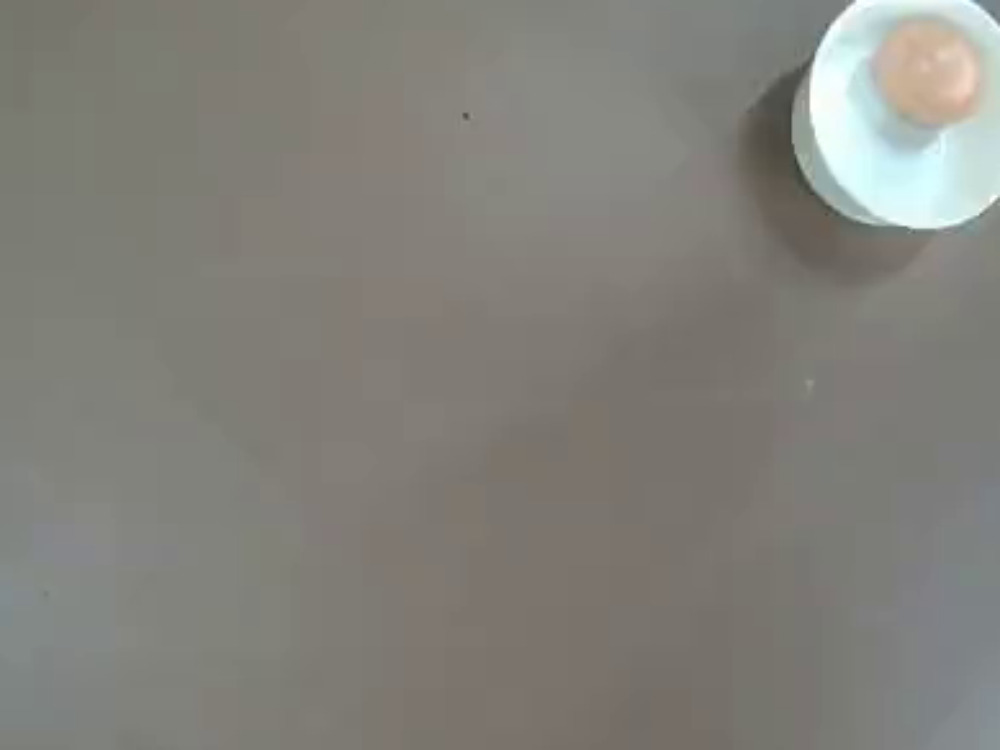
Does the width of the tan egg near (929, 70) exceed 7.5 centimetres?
No.
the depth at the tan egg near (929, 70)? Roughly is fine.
49 centimetres.
